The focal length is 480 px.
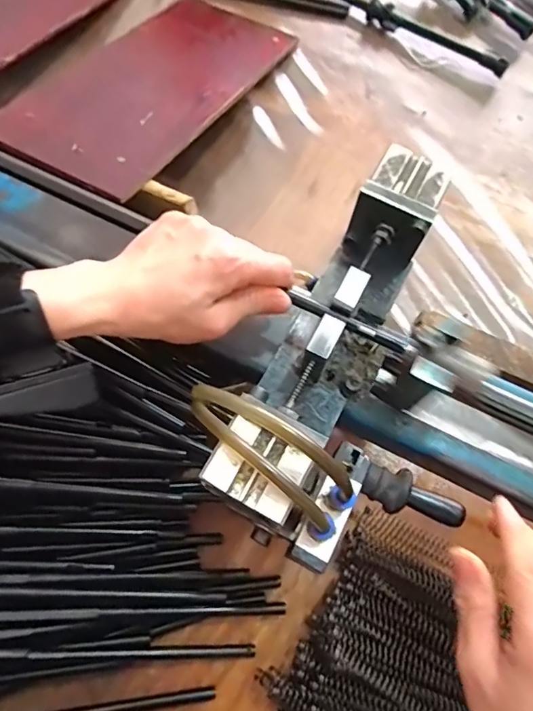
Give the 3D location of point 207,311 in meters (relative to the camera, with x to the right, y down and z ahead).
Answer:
(-0.036, -0.028, 0.297)

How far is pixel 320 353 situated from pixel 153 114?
1.103 ft

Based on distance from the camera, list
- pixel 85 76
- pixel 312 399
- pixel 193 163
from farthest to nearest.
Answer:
pixel 193 163 > pixel 85 76 > pixel 312 399

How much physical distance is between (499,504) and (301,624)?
0.599 feet

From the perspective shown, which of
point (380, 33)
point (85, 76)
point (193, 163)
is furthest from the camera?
point (380, 33)

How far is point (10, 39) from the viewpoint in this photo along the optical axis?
20.90 inches

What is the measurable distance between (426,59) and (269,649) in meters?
0.674

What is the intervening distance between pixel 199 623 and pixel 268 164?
1.517 ft

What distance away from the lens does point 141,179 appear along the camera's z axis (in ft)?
1.452

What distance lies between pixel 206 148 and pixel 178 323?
1.096ft

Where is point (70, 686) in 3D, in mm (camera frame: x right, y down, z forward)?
(-143, 241, 348)

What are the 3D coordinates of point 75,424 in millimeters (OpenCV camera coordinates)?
(-141, 51, 353)

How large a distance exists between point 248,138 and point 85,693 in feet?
1.804

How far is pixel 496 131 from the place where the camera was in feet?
1.860

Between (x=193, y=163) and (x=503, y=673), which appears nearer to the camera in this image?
(x=503, y=673)

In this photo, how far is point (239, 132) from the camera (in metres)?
0.557

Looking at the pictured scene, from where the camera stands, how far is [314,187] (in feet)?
1.751

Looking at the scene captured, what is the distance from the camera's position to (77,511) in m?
0.373

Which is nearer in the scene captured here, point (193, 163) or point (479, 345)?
point (479, 345)

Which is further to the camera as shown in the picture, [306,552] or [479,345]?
[479,345]

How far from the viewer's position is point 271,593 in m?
0.379

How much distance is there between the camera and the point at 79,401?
0.985 ft

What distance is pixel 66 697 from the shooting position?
345 millimetres
